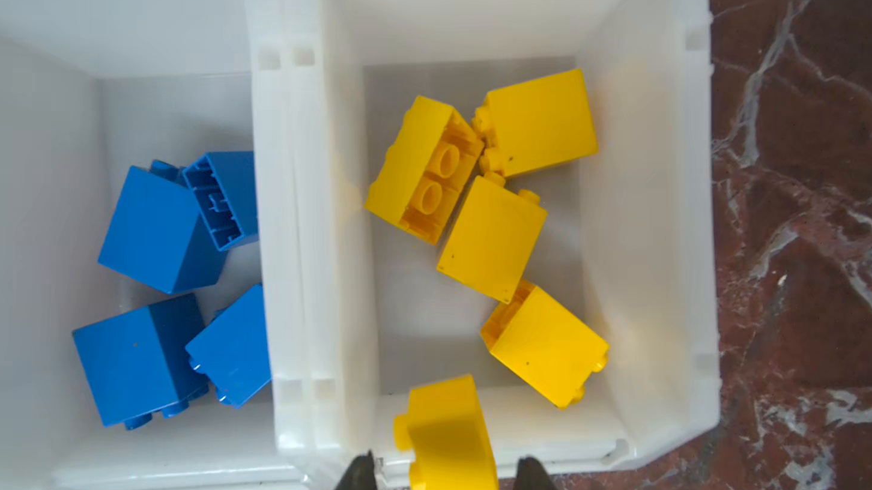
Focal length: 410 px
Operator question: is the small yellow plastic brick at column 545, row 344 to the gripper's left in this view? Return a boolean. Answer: False
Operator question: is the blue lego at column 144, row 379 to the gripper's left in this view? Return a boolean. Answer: True
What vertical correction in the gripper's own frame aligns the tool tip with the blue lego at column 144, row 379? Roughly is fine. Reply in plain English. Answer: In the gripper frame, the vertical correction needed to align with the blue lego at column 144, row 379 is 3 cm down.
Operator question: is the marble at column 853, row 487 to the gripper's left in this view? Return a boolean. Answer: False
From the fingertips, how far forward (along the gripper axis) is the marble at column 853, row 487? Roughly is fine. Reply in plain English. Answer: Counting only the direction the gripper points, the marble at column 853, row 487 is ahead of the jaw tips by 7 cm.
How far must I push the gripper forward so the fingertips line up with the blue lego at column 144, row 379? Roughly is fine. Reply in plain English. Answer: The gripper's remaining advance to be level with the blue lego at column 144, row 379 is 6 cm.
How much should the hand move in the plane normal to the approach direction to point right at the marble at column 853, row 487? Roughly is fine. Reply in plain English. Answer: To center the marble at column 853, row 487 on the tool axis, the gripper moves 21 cm to the right and 11 cm down.
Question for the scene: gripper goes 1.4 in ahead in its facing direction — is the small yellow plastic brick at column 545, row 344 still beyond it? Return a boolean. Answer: True
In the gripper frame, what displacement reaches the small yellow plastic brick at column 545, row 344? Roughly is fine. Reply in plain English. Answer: In the end effector's own frame, reaching the small yellow plastic brick at column 545, row 344 takes a move of 4 cm to the right, 2 cm down and 7 cm forward.
